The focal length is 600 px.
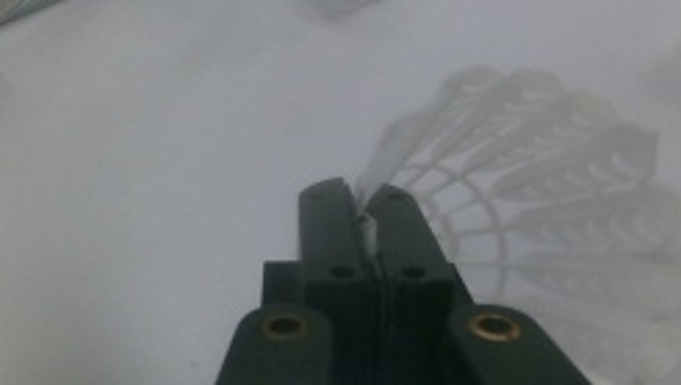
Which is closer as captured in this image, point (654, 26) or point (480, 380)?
point (480, 380)

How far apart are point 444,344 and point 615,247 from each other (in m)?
0.086

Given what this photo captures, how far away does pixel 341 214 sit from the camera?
0.103m

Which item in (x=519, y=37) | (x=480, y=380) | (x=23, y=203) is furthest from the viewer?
(x=519, y=37)

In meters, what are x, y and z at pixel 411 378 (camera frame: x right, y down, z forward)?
(0.009, 0.024, 0.080)

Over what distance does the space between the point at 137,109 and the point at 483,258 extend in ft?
0.470

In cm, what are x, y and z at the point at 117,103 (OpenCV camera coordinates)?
(-8.8, -3.5, 23.0)

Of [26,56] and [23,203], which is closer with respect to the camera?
[23,203]

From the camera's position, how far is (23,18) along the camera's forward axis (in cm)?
29.5

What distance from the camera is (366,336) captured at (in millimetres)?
82

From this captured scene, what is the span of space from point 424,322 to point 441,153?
9.6 cm

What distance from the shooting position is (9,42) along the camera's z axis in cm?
28.0

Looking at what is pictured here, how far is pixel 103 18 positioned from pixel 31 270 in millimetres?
152

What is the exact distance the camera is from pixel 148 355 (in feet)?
0.496

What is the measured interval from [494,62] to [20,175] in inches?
6.81

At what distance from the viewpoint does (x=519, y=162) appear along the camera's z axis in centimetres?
16.5

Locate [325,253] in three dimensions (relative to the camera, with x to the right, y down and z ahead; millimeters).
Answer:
(-2, 9, 88)

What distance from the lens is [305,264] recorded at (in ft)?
0.280

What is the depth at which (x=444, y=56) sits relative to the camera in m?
0.218

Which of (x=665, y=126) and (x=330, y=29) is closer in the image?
(x=665, y=126)

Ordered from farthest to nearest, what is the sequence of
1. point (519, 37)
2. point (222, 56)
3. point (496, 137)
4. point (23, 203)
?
point (222, 56) > point (519, 37) > point (23, 203) > point (496, 137)

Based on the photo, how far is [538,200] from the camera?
158 mm

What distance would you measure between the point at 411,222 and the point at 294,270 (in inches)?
0.82
